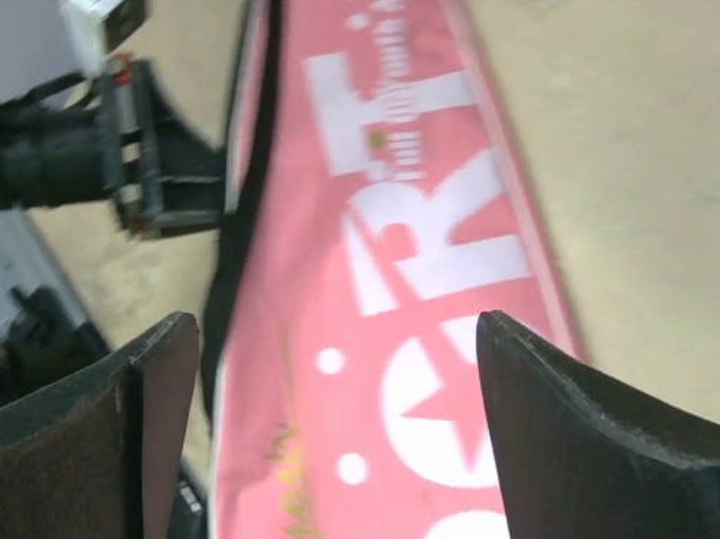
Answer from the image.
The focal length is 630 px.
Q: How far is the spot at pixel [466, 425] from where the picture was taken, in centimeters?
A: 34.9 cm, roughly.
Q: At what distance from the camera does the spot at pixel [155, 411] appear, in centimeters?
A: Estimated at 11.4 cm.
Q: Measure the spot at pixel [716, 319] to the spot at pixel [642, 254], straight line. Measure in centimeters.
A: Approximately 4.9 cm.
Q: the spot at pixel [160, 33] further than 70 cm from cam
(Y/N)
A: N
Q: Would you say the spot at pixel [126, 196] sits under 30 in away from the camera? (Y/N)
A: Y
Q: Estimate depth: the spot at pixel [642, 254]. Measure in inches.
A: Its depth is about 13.8 in.
